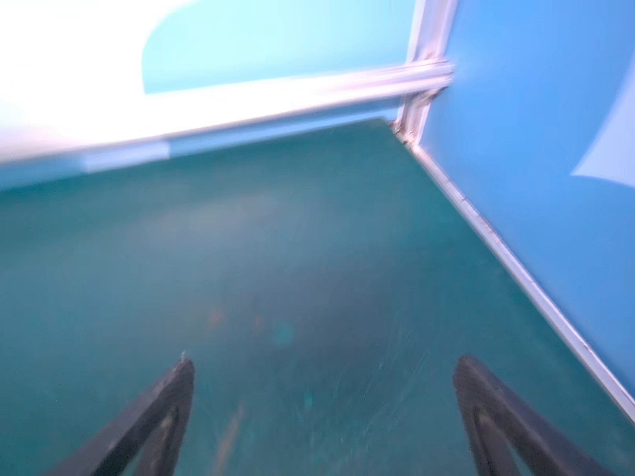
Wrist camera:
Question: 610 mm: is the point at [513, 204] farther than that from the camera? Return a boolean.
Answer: false

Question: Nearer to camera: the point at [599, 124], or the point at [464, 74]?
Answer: the point at [599, 124]

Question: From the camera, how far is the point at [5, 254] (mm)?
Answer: 324 mm

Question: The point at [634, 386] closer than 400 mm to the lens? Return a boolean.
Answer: true

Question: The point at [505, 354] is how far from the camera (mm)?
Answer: 231 mm

